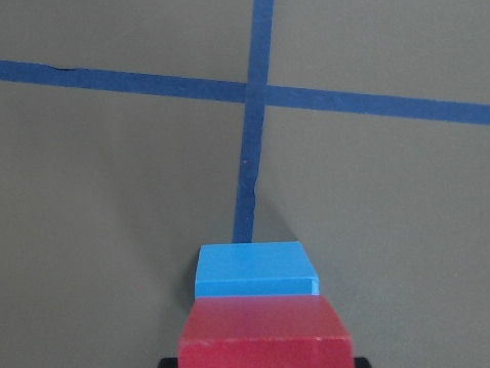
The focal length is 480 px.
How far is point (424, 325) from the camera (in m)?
0.242
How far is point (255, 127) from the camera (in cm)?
23.7
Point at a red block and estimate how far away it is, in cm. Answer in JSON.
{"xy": [266, 332], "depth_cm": 14.7}
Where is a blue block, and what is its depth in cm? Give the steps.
Location: (254, 272)
Endpoints: (196, 271), (313, 268)
Span in the image = sqrt((313 - 196)**2 + (271 - 268)**2) = 117 px
True span ~ 4.9 cm
Distance = focal length * true span / span in the image = 480 * 4.9 / 117 = 20.1 cm
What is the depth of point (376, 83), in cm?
23.6
